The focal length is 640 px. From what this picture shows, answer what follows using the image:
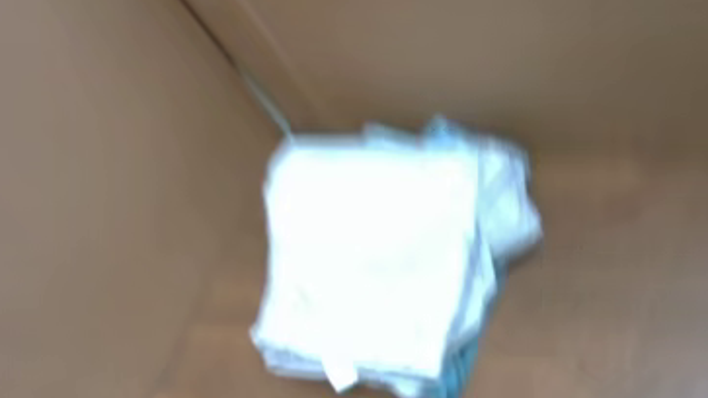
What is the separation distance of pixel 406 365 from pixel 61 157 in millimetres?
382

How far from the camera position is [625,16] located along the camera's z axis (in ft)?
1.73

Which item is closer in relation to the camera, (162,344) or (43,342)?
(43,342)

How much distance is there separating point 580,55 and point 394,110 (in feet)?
0.79

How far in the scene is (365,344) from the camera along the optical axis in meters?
0.57

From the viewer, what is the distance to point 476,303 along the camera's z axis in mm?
611

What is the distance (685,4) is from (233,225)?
1.916 ft

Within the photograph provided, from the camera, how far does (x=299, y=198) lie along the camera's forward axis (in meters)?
0.68

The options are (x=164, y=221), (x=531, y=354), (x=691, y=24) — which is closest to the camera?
(x=691, y=24)

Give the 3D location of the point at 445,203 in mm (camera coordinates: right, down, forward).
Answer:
(93, 5, 632)

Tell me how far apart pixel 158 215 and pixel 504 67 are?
0.41m

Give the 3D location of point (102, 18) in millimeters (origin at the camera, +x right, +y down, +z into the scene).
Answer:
(-245, -177, 655)

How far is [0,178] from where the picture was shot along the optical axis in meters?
0.59

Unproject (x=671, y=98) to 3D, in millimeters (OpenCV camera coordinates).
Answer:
(311, -99, 594)

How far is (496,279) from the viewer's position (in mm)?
667

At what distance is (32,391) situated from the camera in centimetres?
62.9

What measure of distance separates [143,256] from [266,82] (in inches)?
10.03

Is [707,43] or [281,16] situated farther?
[281,16]

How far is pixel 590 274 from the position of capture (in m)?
0.63

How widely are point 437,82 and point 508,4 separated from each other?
0.14 m

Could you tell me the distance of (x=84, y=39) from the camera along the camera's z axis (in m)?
0.64

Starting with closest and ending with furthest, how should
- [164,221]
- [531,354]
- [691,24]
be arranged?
[691,24], [531,354], [164,221]

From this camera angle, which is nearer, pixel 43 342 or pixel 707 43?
pixel 707 43
